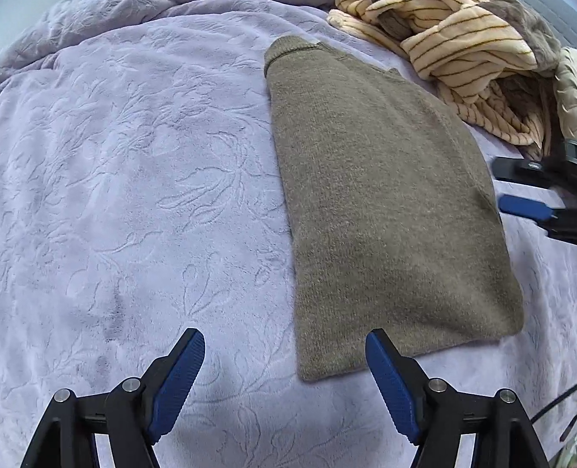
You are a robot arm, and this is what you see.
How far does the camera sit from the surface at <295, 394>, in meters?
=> 0.159 meters
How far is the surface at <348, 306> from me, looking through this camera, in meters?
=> 0.169 meters
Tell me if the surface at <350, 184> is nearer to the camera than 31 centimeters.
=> Yep
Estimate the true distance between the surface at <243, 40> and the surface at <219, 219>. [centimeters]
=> 26.5 centimeters
